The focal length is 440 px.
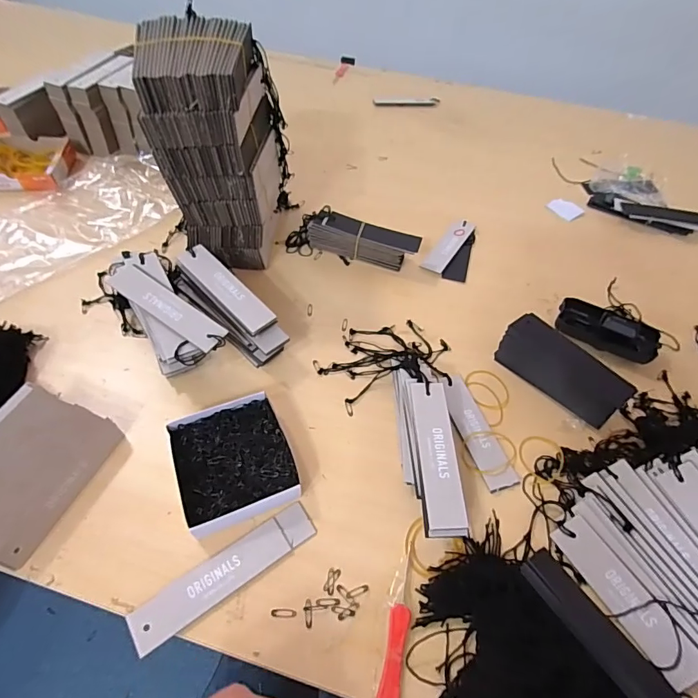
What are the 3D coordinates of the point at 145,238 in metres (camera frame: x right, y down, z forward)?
(-0.272, -0.148, 0.583)

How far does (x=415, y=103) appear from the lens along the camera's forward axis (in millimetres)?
887

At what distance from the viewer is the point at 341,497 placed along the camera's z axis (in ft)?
1.297

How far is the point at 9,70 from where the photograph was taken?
39.31 inches

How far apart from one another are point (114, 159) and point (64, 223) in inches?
5.23

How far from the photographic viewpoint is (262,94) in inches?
19.60

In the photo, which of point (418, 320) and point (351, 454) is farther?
point (418, 320)

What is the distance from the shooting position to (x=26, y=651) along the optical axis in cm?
91.9

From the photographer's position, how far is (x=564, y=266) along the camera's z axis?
60.2 cm

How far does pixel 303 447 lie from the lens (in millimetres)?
421

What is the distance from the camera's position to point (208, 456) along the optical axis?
0.399 m

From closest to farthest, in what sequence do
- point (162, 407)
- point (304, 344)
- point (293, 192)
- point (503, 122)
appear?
point (162, 407) → point (304, 344) → point (293, 192) → point (503, 122)

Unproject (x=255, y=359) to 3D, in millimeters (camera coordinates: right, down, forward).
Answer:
(-100, 11, 469)

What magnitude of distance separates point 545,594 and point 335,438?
0.214 meters

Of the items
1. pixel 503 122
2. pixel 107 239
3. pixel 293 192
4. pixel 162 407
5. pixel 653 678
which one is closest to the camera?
pixel 653 678

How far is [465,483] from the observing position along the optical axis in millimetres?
409

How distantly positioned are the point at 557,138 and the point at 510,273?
0.419 meters

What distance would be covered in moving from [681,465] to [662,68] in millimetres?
1178

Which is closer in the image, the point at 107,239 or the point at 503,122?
the point at 107,239

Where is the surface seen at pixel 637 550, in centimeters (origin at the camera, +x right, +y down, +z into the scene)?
(24.0, 16.7, 36.2)

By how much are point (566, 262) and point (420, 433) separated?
0.384 m

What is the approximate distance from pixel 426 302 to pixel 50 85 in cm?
61.8

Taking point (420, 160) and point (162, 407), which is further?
point (420, 160)
